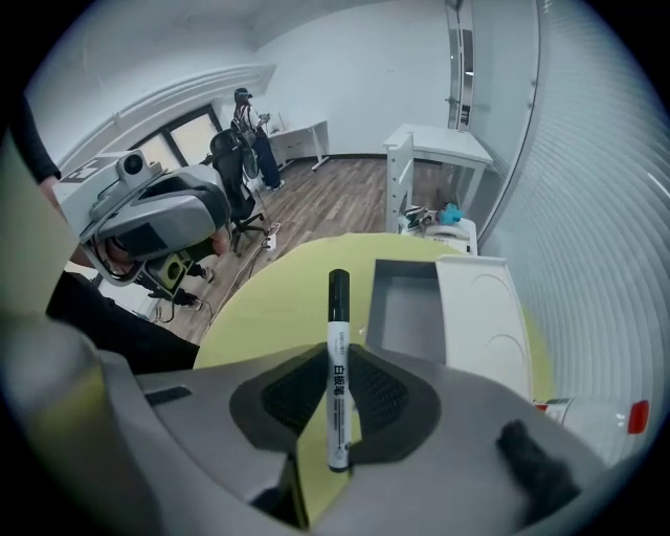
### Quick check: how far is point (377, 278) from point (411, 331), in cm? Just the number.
12

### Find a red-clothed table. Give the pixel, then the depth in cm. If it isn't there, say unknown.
unknown

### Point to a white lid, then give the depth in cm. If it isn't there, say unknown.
(476, 314), 18 cm

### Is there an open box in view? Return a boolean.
True

